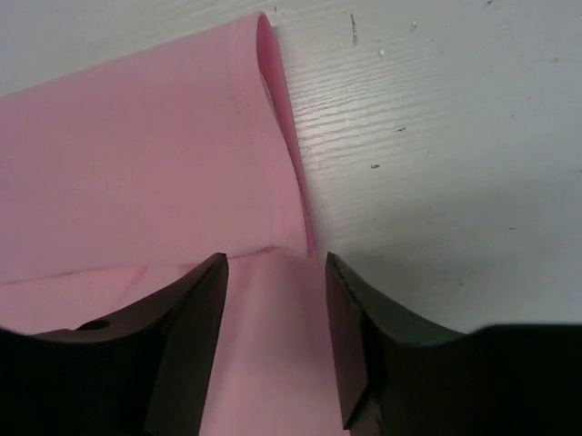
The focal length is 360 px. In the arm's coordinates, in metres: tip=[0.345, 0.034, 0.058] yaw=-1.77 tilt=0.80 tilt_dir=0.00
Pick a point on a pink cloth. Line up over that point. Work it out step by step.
Pink cloth: pixel (150, 161)
Where the gripper would land: (296, 245)
Error right in the image ≈ -0.085 m
Error up in the image ≈ 0.046 m
Image right, in the arm's axes = (cos(yaw), sin(yaw)) = (cos(-1.77), sin(-1.77)) = (-0.198, -0.980)
Image up, in the arm's axes = (-sin(yaw), cos(yaw)) = (0.980, -0.198)
Move = error right * image right + error up * image up = -0.085 * (-0.198, -0.980) + 0.046 * (0.980, -0.198) = (0.062, 0.074) m
New position = tip + move = (0.345, 0.034) + (0.062, 0.074) = (0.407, 0.108) m
Length of the move = sqrt(0.062^2 + 0.074^2) = 0.097 m
Already lined up (within 0.02 m)? 0.097 >= 0.02, so no
